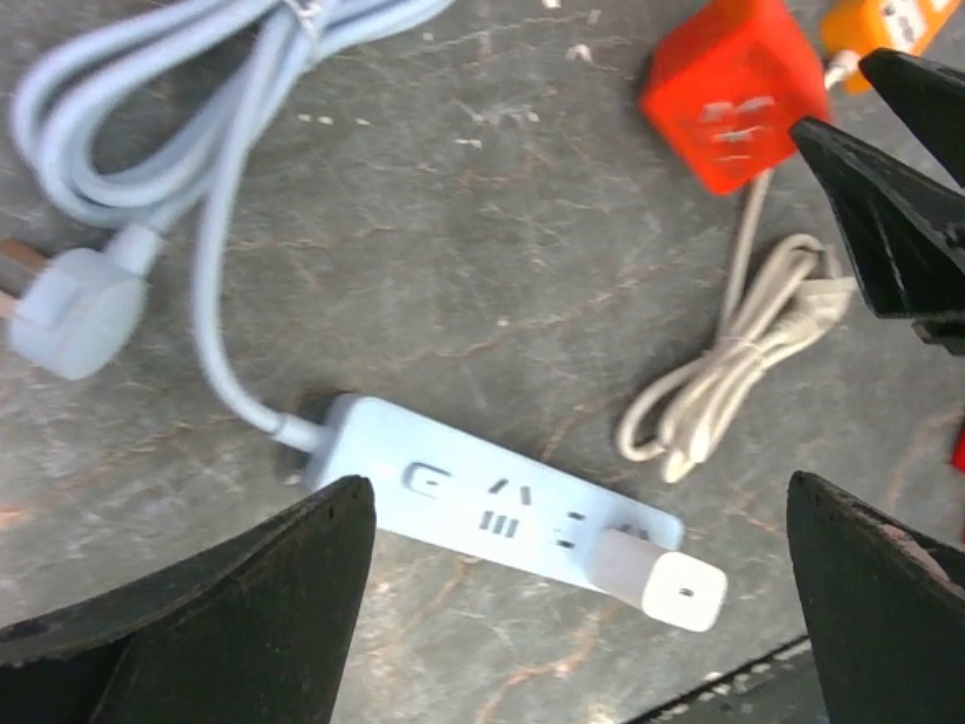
How wide do my fingers need to spread to hold the white power strip located at 470,496? Give it in centimetres.
Answer: 4.3 cm wide.
I'm about to grab the white plug located at 665,582. How wide is it? Give it in centimetres.
Answer: I'd estimate 2.6 cm.
Work out how far the white power strip located at 470,496 is from the camera's viewpoint. Give it in centimetres.
Answer: The white power strip located at 470,496 sits about 27.7 cm away.
From the camera, how far is the red plastic cube socket located at 732,90? Give it in centimetres.
Answer: 31.1 cm from the camera.
In the real world, how long is the white plug located at 665,582? Give it in centimetres.
Answer: Looks like 5.9 cm.
